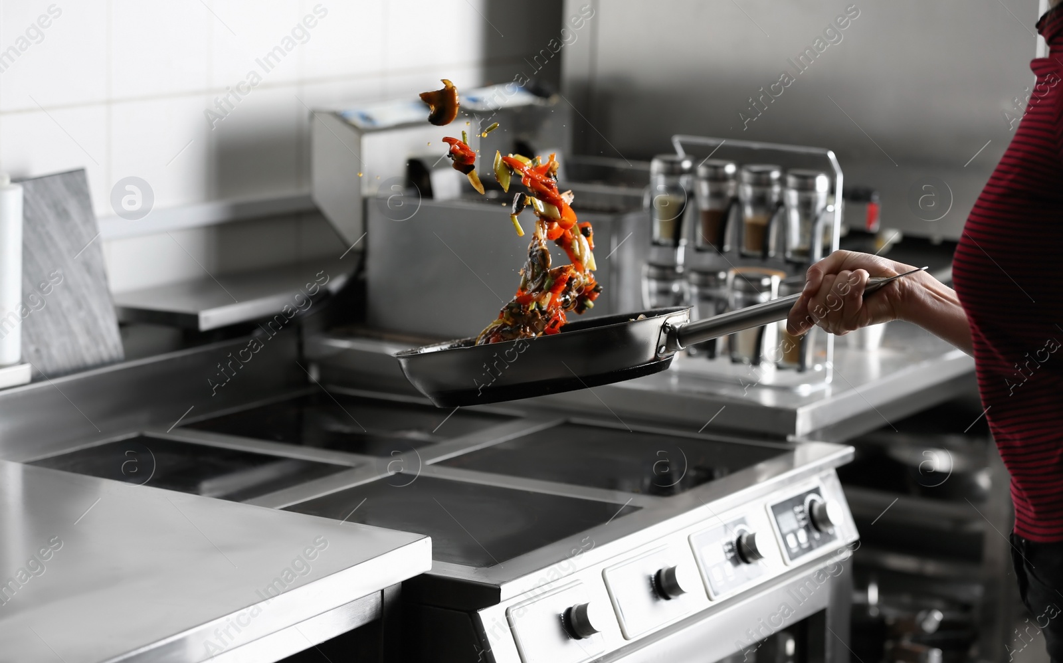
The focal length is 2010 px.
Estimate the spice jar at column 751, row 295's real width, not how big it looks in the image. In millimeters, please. 52 millimeters
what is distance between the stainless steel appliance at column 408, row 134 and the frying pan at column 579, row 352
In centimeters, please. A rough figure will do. 63 centimeters
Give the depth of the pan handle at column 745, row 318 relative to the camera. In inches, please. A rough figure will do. 64 inches
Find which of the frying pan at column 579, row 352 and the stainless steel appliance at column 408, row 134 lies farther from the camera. the stainless steel appliance
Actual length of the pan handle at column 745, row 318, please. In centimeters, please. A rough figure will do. 22 centimeters
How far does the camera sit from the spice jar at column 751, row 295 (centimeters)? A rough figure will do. 206 centimeters
